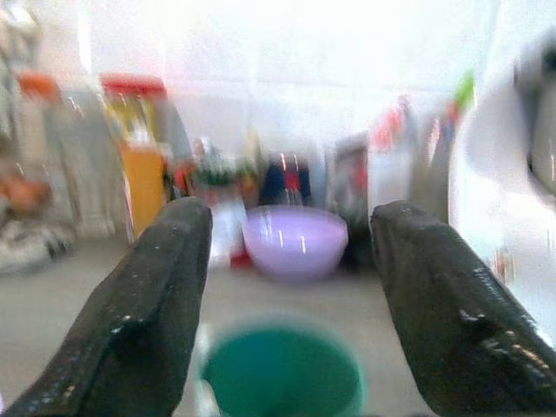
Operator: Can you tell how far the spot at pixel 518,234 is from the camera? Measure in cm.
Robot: 28.8 cm
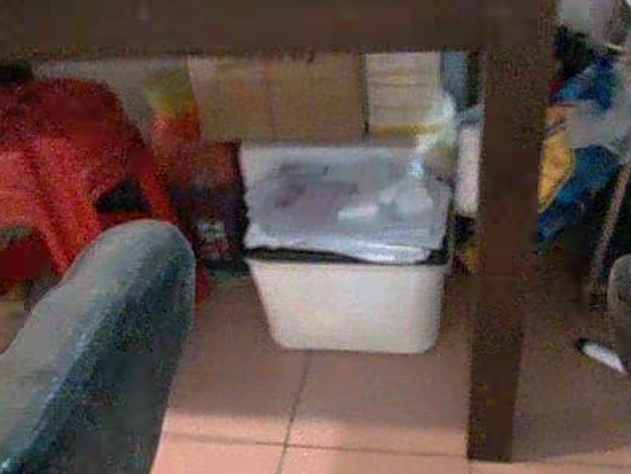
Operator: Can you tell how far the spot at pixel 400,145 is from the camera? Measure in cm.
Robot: 113.6 cm
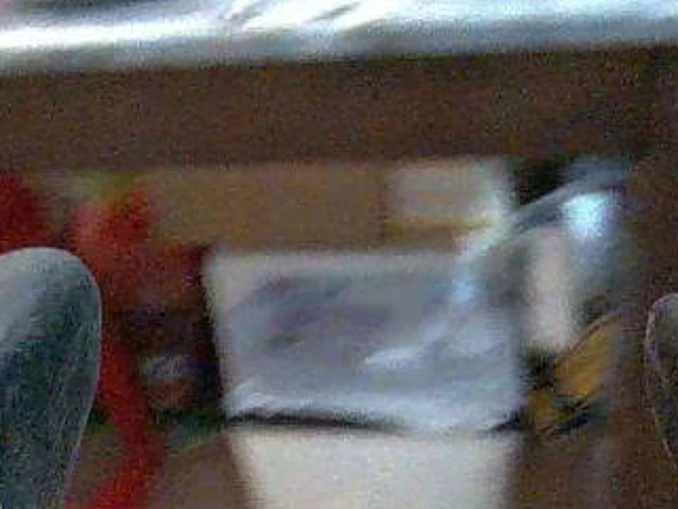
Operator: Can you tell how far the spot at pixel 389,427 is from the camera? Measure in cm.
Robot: 90.9 cm
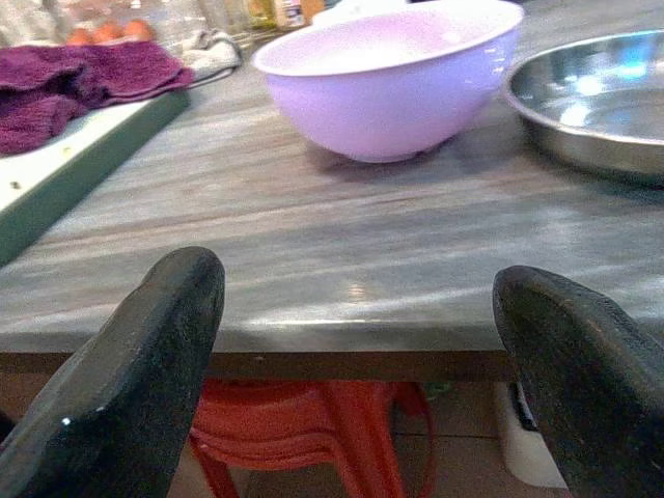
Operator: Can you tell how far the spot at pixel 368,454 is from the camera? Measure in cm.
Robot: 52.2 cm
